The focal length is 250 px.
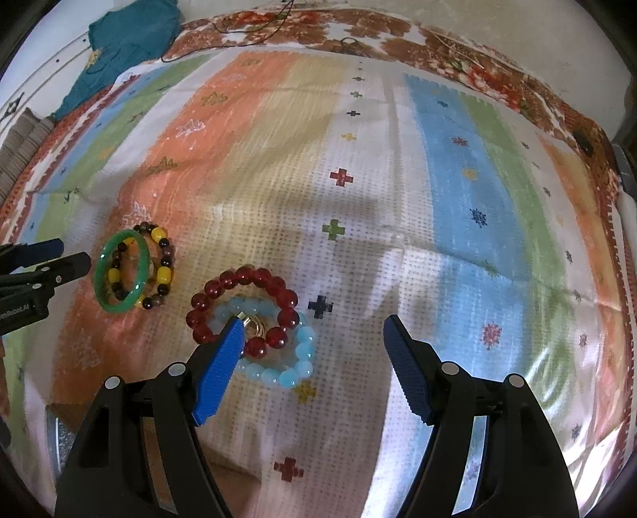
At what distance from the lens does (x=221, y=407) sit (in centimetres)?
13.1

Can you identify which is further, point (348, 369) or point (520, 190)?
point (520, 190)

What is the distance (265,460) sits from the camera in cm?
11.7

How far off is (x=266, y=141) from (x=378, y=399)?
245 millimetres

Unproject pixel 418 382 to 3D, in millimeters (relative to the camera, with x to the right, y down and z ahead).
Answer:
(35, 42, 73)

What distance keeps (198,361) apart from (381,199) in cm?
17.7

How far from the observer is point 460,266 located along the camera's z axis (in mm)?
170

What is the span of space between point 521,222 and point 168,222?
0.37 m

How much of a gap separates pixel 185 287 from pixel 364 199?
15.7cm

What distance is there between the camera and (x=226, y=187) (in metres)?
0.20

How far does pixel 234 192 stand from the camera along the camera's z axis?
0.19 metres

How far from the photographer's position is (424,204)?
7.79 inches

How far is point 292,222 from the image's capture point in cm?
18.3

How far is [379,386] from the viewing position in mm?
137

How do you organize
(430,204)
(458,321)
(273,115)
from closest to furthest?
1. (458,321)
2. (430,204)
3. (273,115)

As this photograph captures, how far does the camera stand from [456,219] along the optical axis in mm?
195

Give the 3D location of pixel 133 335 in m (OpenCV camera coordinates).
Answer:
(-0.144, 0.058, 0.144)

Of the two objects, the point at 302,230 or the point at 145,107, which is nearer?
the point at 302,230

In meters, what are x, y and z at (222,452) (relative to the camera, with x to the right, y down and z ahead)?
(-0.064, 0.128, 0.117)

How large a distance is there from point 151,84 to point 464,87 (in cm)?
64.7

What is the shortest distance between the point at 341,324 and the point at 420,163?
17.8 centimetres

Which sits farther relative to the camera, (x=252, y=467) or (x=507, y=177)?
(x=507, y=177)

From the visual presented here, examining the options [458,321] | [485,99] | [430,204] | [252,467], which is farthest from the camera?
[485,99]
